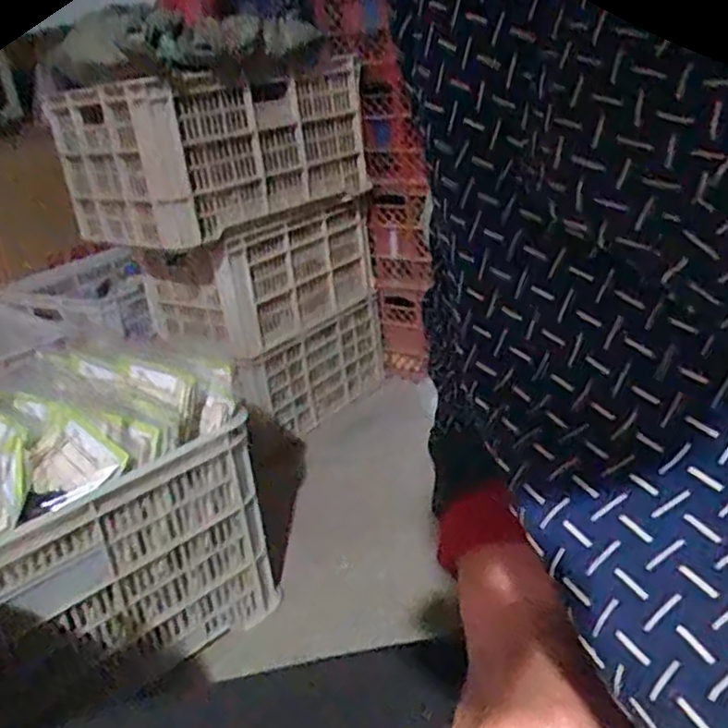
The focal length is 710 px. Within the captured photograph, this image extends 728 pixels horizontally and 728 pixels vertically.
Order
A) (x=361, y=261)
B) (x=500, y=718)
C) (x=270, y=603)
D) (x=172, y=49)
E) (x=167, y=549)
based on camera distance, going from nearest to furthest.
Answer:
(x=500, y=718) < (x=167, y=549) < (x=270, y=603) < (x=172, y=49) < (x=361, y=261)

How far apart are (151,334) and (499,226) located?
4.629 feet

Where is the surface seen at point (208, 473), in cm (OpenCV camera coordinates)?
(-20.0, 14.1, 91.7)

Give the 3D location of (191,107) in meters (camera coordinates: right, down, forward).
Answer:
(-0.279, -0.416, 1.156)

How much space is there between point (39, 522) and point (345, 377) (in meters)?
0.869

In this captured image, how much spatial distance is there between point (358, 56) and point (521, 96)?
4.331 ft

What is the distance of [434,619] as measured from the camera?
97.0cm

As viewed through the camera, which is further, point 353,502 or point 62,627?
point 353,502

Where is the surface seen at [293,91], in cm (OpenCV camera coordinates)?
(-12.9, -50.0, 130.5)

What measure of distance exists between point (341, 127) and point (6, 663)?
1070 millimetres

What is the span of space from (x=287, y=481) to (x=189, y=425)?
56.5cm

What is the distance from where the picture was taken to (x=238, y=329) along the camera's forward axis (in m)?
1.327

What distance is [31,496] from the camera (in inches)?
32.01

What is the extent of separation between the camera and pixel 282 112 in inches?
50.76

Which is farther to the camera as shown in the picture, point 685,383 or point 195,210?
point 195,210

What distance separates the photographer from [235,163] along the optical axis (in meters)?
1.224

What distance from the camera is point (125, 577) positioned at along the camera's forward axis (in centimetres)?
85.8

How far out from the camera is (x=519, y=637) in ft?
1.030

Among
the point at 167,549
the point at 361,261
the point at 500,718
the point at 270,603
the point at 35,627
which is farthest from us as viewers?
the point at 361,261

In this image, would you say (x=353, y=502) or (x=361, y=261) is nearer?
(x=353, y=502)

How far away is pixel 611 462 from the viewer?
18.3 cm

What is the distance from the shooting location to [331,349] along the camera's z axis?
1539mm

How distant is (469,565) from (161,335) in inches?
52.10
